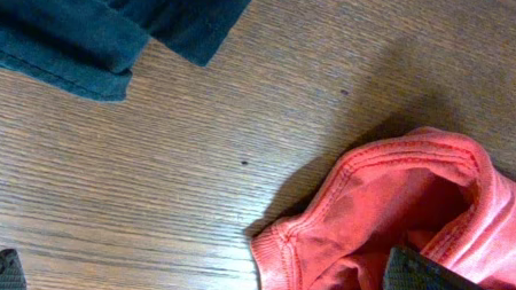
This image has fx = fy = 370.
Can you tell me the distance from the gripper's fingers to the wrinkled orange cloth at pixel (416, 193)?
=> approx. 12.8 centimeters
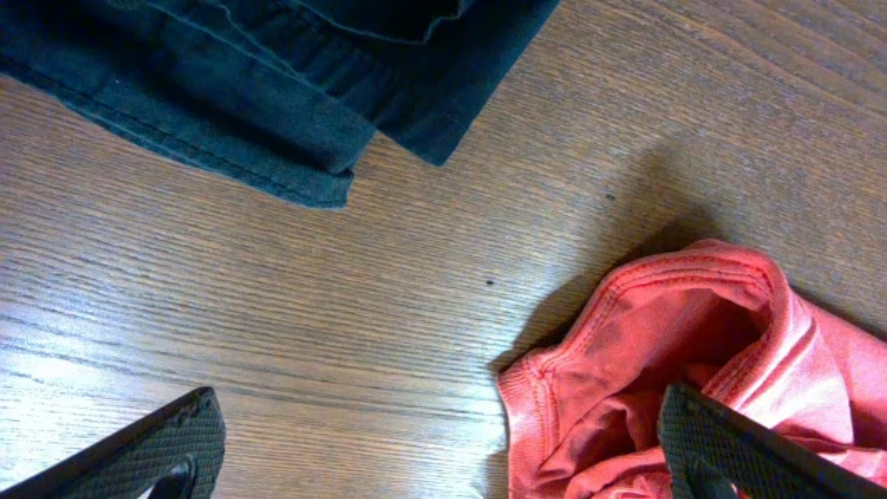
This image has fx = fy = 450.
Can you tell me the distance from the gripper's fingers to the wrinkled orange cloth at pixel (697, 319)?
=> approx. 12.4 centimeters
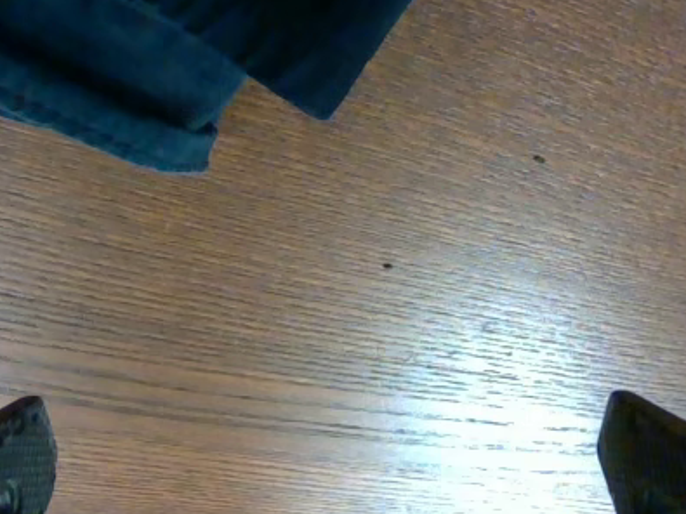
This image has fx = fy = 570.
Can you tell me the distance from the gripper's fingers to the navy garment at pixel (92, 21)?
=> approx. 8.2 centimeters
